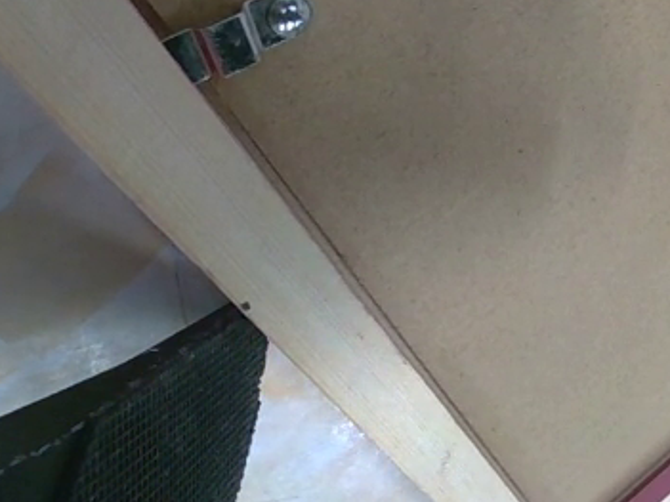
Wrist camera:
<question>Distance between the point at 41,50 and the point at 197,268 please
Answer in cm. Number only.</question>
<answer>4.1</answer>
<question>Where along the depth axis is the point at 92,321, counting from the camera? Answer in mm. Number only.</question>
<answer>144</answer>
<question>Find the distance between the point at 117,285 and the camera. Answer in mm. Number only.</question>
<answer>142</answer>
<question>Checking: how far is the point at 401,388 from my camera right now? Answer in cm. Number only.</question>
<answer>17.2</answer>
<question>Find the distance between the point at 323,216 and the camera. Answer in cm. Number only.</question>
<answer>14.6</answer>
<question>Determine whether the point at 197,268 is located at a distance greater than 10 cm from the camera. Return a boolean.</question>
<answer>True</answer>
